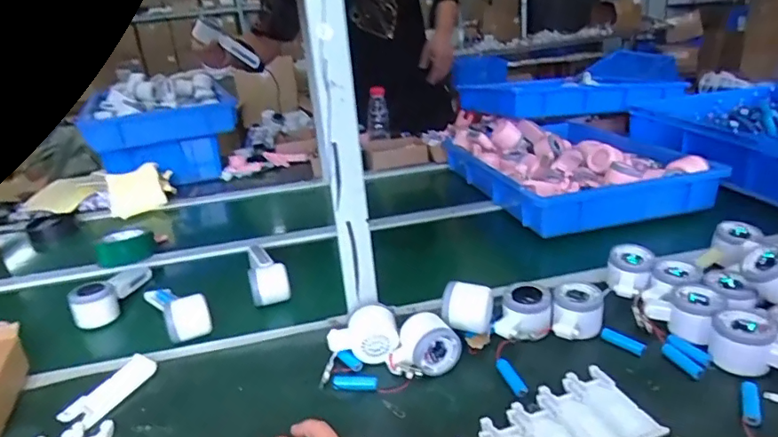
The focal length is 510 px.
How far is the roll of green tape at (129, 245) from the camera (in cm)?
99.6
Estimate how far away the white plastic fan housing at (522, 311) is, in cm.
64.4
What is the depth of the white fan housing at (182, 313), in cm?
76.2
